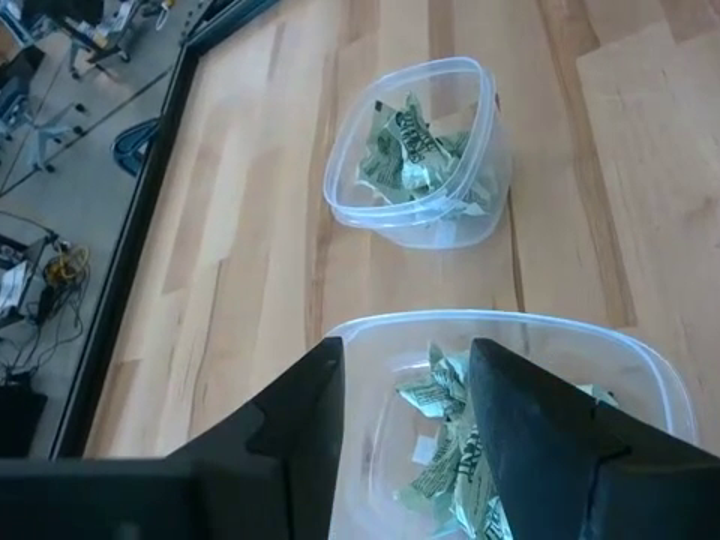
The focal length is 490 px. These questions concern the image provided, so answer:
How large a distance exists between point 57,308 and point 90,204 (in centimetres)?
71.1

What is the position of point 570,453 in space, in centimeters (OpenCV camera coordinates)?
(2.8, 2.4, 6.3)

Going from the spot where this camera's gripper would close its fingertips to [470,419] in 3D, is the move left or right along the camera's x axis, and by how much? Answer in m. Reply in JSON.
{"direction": "right", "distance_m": 0.032}

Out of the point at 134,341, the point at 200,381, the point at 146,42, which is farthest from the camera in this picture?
the point at 146,42

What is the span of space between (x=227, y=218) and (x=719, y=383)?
0.344 meters

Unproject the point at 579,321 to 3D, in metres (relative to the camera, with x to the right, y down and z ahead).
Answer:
(0.091, 0.022, 0.201)

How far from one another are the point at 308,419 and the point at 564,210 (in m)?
0.196

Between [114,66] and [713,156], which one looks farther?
[114,66]

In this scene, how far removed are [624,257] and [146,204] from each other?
0.436 metres

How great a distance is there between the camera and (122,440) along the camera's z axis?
0.361 meters

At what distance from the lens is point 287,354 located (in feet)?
0.975

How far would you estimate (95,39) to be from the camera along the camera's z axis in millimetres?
3764

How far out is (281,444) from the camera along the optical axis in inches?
2.41

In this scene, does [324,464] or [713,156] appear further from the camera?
[713,156]

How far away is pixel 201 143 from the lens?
490 millimetres

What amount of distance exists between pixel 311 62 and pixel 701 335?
0.368 metres

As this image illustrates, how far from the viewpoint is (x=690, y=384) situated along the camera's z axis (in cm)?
17.0

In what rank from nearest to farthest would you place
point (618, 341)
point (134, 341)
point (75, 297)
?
point (618, 341) < point (134, 341) < point (75, 297)

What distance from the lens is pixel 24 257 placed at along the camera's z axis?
297.2 cm

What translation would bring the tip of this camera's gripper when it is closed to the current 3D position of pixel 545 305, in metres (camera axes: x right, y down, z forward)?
(0.071, -0.004, 0.105)

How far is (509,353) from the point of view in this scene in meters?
0.096

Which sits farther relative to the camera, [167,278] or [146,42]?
[146,42]

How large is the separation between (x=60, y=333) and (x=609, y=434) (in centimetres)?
299.9

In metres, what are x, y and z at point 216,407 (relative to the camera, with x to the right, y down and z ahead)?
(-0.093, 0.089, 0.314)

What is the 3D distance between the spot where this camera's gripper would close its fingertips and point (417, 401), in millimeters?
111

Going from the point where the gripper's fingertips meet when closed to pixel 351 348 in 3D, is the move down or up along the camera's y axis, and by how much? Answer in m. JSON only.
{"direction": "down", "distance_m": 0.023}

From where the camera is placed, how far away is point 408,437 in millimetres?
224
